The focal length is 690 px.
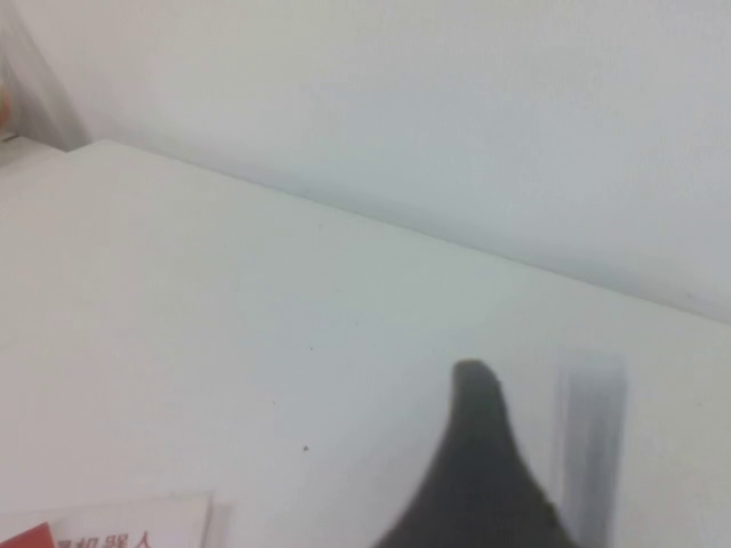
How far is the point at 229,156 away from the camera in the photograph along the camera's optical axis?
68.5cm

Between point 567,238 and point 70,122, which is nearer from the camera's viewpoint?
point 567,238

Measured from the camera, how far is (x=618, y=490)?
330 mm

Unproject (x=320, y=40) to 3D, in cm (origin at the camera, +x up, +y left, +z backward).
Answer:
(18.2, 2.7, -52.3)

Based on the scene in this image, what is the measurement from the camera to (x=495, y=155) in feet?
1.594

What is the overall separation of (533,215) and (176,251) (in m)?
0.295

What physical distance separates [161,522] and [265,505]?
5.1 centimetres

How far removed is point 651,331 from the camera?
430 millimetres

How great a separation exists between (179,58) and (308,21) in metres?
0.179

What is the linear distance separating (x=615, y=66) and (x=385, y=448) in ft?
0.823

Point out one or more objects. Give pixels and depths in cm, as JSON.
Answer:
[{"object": "blurred pale strip", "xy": [589, 440], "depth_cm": 35.7}]

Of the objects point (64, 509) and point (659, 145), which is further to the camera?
point (659, 145)

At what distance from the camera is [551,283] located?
1.594 ft

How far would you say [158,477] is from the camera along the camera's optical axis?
36.5cm

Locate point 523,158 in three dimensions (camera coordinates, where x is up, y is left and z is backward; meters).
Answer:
(0.085, -0.114, -0.473)

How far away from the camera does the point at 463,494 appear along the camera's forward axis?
2.89 inches

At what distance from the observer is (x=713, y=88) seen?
0.369m

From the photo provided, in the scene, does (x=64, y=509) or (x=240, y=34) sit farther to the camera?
(x=240, y=34)
